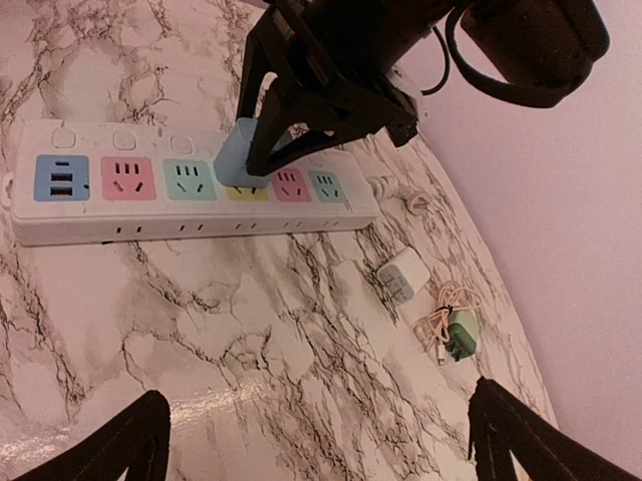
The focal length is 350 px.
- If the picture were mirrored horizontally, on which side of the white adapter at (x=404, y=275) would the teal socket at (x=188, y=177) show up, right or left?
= right
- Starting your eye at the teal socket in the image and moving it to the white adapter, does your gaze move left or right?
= right
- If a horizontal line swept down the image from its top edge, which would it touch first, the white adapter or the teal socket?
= the teal socket
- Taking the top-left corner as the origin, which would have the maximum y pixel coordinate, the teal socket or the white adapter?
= the white adapter
